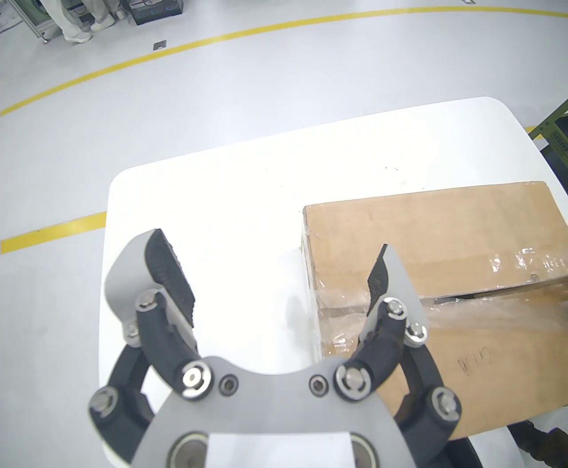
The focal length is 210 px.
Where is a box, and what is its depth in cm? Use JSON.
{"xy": [478, 243], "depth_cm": 21.4}
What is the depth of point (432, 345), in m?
0.188
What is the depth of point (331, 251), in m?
0.226
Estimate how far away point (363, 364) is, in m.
0.060
